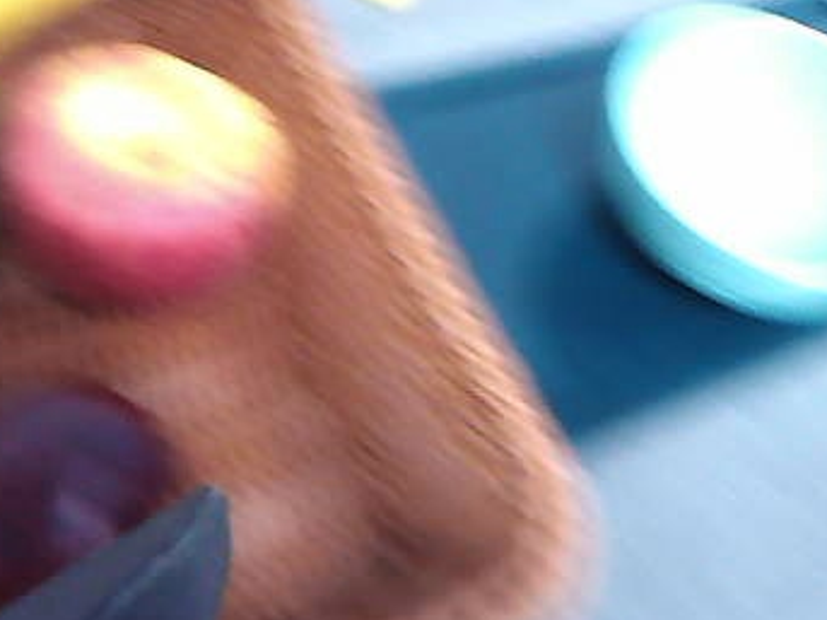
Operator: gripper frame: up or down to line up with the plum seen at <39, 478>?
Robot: down
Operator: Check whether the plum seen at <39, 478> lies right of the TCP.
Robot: no
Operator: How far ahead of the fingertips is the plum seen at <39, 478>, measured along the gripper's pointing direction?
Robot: roughly 10.4 centimeters
